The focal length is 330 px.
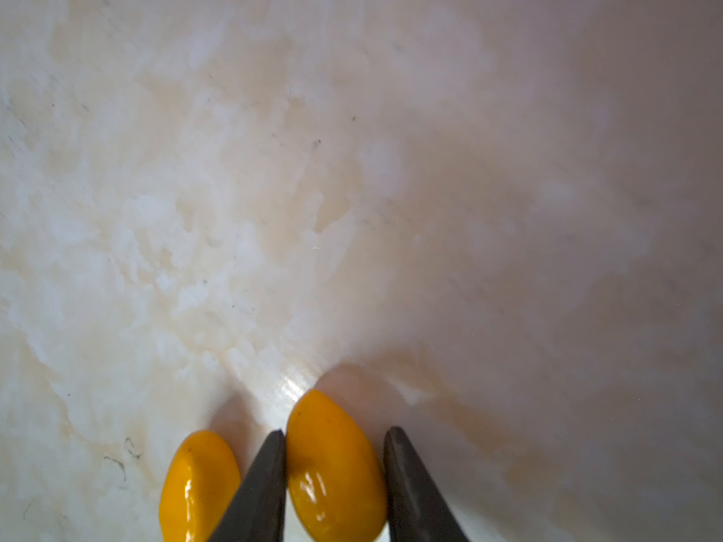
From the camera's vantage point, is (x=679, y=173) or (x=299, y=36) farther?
(x=299, y=36)

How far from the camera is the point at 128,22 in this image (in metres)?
0.117

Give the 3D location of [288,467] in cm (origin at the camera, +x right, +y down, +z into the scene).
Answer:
(-2.1, 5.1, 9.1)

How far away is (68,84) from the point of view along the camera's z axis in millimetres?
126

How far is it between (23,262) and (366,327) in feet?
0.533

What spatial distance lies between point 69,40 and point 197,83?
0.072m

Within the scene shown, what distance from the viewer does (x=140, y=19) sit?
4.53 inches

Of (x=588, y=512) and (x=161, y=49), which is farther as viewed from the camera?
(x=161, y=49)

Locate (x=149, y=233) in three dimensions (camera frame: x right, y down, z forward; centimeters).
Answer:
(-8.1, -1.4, 11.9)

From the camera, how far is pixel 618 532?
3.45 inches

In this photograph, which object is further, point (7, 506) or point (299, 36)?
point (7, 506)

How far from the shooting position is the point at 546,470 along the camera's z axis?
0.297 feet

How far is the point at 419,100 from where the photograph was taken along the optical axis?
9.2 cm

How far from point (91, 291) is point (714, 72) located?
0.203 metres

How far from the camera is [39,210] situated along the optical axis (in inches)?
5.30

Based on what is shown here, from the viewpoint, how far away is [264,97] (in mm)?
104

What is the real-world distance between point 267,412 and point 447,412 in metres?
0.059
